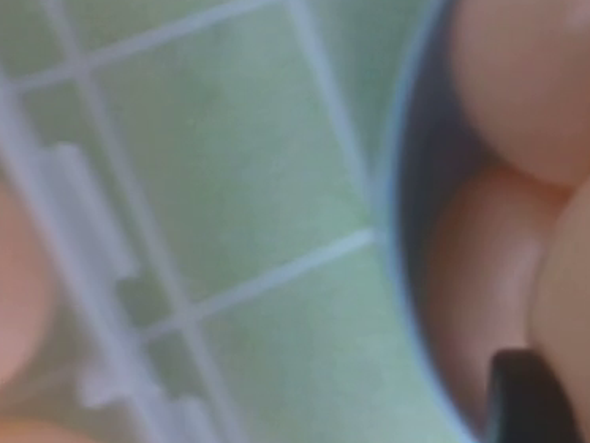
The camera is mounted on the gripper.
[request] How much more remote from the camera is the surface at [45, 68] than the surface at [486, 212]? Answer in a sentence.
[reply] It's 2.4 cm farther away.
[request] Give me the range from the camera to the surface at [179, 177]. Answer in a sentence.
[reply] I'd say 17.6 cm.
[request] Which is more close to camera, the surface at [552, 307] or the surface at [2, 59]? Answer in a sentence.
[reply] That's the surface at [552, 307].
